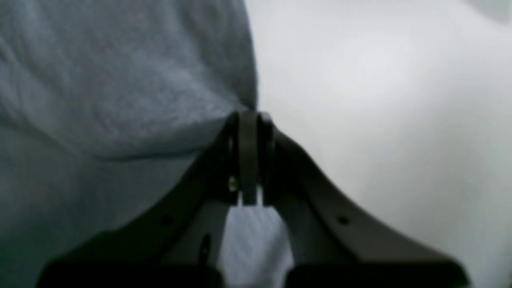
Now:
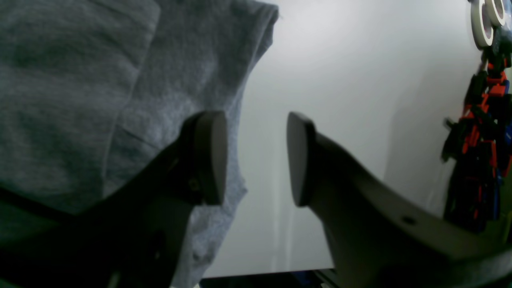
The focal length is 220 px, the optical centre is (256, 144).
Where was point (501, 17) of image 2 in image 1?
out of view
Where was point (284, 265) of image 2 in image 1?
out of view
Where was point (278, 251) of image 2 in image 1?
out of view
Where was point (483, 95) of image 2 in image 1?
out of view
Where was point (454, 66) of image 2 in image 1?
out of view
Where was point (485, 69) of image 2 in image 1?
out of view
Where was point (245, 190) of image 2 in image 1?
out of view
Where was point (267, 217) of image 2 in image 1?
out of view
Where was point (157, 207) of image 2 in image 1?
on the gripper
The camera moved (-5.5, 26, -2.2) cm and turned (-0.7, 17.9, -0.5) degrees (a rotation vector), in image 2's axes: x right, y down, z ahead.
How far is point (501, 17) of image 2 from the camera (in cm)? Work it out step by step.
Same point in image 1: out of view, so can't triangulate
Estimated depth ≈ 47.3 cm
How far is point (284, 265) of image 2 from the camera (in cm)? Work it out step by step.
Same point in image 1: out of view, so can't triangulate
Estimated depth ≈ 28.0 cm
